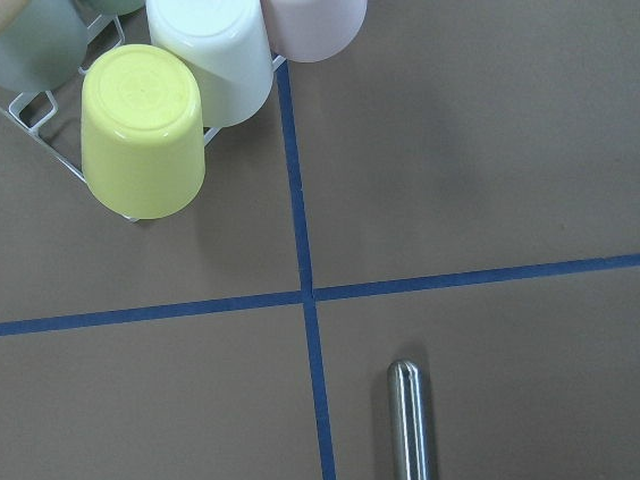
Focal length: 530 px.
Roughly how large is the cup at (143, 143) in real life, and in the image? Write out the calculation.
Actual size ≈ 9.7 cm
Edges: (143, 44), (143, 218)
Apparent size = 218 - 44 = 174 px
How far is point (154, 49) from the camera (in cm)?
26.5
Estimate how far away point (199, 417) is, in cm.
39.8
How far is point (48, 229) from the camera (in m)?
0.410
